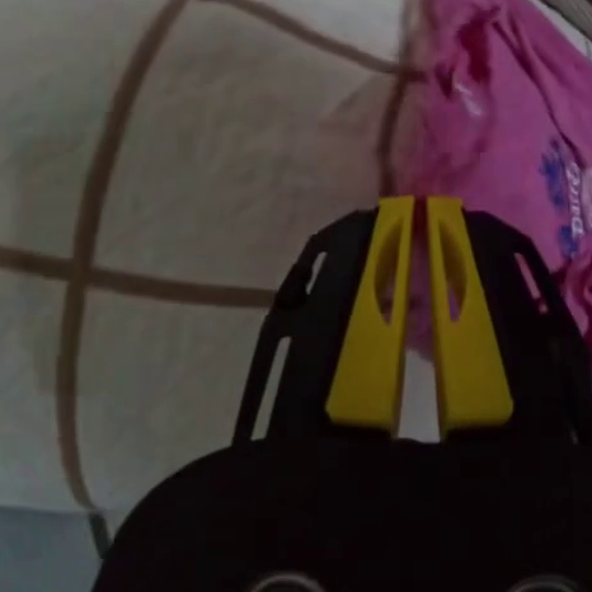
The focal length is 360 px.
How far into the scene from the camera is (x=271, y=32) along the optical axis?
0.213m

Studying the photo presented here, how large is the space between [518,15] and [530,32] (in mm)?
26

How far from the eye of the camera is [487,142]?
25.9cm

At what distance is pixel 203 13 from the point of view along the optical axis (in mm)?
193

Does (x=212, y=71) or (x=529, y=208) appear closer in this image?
(x=212, y=71)

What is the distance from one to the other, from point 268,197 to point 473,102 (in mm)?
205

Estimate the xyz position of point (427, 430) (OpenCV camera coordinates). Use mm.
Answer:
(99, 113, 272)

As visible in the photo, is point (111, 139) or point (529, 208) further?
point (529, 208)

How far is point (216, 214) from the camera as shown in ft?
0.724

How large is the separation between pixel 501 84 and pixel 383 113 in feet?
0.475

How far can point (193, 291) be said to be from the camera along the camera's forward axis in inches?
8.76

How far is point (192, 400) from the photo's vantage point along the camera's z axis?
0.227 m

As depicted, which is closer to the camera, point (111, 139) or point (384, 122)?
point (111, 139)

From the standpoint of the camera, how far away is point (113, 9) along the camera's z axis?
17.6cm

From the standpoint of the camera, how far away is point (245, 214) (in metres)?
0.226

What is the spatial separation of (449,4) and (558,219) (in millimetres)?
262

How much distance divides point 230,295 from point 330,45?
0.199 m

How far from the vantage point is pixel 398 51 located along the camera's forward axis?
0.246 meters

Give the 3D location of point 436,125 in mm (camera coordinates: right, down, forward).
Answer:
(112, -139, 252)

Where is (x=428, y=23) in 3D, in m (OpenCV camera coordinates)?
(0.114, -0.258, 0.254)

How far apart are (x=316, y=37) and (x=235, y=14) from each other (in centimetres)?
6.6
